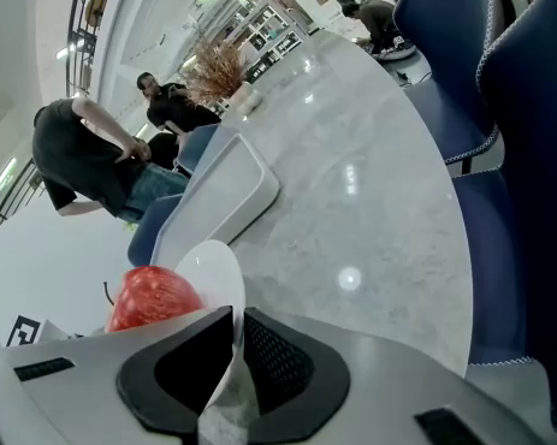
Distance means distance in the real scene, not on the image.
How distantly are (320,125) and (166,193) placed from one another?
0.79 meters

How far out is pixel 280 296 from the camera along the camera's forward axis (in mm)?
164

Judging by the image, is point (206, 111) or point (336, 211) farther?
point (206, 111)

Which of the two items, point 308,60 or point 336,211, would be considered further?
point 308,60

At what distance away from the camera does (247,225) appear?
0.802ft

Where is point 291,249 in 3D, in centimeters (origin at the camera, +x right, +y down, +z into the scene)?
(1.4, 2.7, 18.4)

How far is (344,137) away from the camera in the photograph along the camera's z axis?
0.21 m

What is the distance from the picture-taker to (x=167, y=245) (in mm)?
409

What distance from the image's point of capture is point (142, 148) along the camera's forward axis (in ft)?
2.22

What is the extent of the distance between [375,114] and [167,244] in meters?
0.49

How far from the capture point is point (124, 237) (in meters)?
2.26

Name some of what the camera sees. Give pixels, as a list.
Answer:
- apple (154, 297)

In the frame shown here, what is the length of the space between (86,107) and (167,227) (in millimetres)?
610

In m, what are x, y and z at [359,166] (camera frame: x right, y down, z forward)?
(0.081, -0.054, 0.175)

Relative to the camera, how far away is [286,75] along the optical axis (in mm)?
489

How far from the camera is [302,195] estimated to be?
209 mm

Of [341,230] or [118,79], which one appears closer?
[341,230]

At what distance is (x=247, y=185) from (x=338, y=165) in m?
0.14
